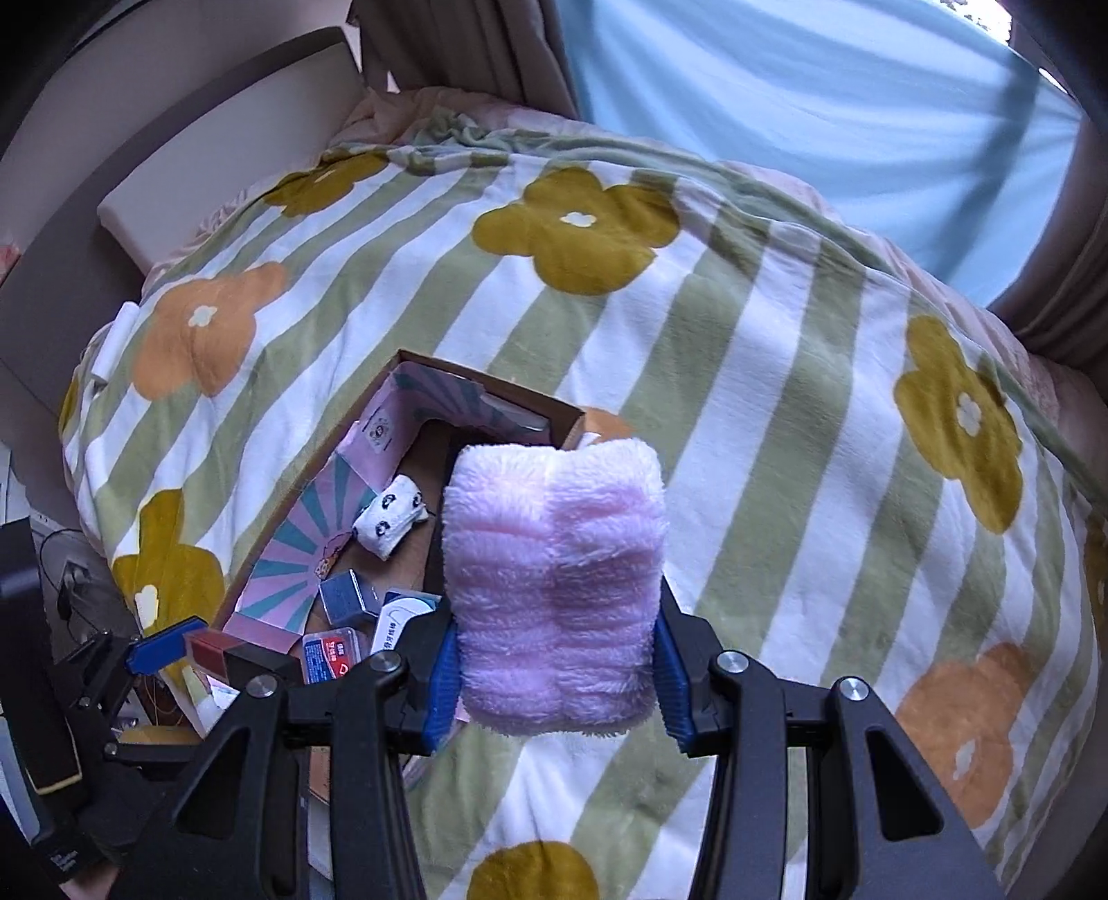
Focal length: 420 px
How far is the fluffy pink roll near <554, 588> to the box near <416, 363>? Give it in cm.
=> 28.6cm
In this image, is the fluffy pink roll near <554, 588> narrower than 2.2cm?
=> no
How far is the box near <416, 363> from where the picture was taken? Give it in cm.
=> 32.7cm
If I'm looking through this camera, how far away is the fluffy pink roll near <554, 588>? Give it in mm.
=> 89mm
